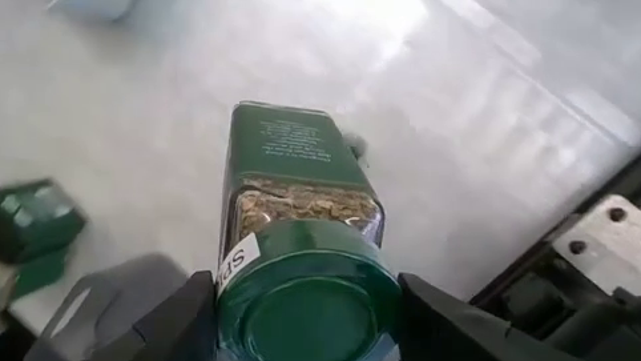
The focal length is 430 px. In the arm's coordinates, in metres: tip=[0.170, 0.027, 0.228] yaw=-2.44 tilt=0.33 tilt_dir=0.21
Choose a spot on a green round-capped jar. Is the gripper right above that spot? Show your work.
Green round-capped jar: pixel (301, 243)
Where the gripper would land: (308, 292)
Offset right in the image ≈ 0.001 m
Offset up in the image ≈ 0.017 m
Image right, in the arm's axes = (cos(yaw), sin(yaw)) = (cos(-2.44), sin(-2.44)) = (-0.764, -0.645)
Image up, in the arm's axes = (-sin(yaw), cos(yaw)) = (0.645, -0.764)
Move = offset right × image right + offset up × image up = 0.001 × (-0.764, -0.645) + 0.017 × (0.645, -0.764) = (0.010, -0.014) m
Target = tip + move = (0.170, 0.027) + (0.010, -0.014) = (0.180, 0.013) m
Distance to move = √(0.010² + (-0.014)²) = 0.017 m
Lined up (within 0.02 m)? 0.017 < 0.02, so yes
